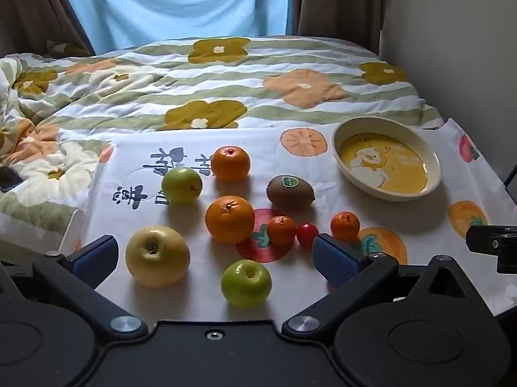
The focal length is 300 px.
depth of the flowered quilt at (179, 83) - 1.104 metres.
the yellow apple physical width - 0.070 metres.
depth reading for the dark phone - 0.765 metres.
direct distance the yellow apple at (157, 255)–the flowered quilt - 0.908 metres.
